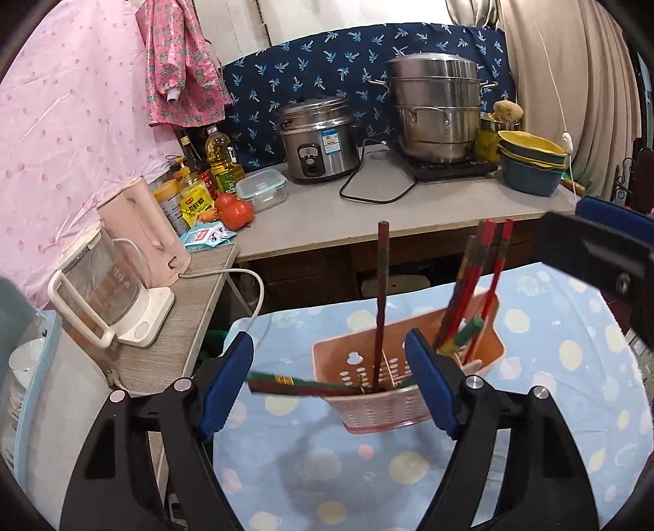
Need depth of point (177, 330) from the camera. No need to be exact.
That's 38 cm.

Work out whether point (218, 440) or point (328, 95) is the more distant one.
My answer is point (328, 95).

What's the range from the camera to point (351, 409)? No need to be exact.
About 20 cm.

